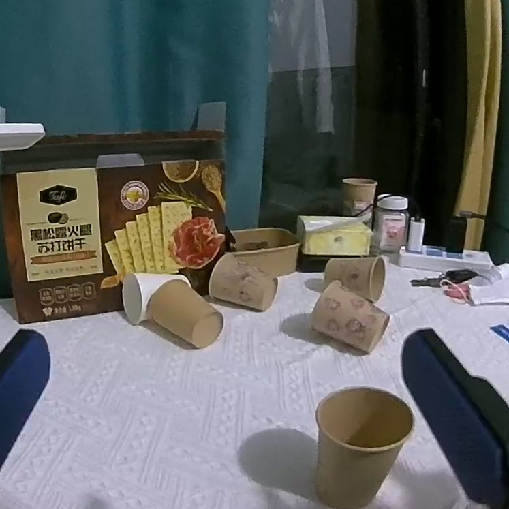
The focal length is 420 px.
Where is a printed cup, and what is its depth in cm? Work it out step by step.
Location: (343, 317)
Edges: (338, 340), (360, 296)
Span in the image = √((360 − 338)² + (340 − 296)²) = 49 px
Actual span ≈ 6.1 cm
Depth = focal length × actual span ÷ span in the image = 420 × 6.1 ÷ 49 = 52.3 cm
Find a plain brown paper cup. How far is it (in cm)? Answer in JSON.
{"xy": [366, 424], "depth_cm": 29.3}
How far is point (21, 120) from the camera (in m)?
0.582
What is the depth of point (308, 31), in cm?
155.5
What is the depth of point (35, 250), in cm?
52.9
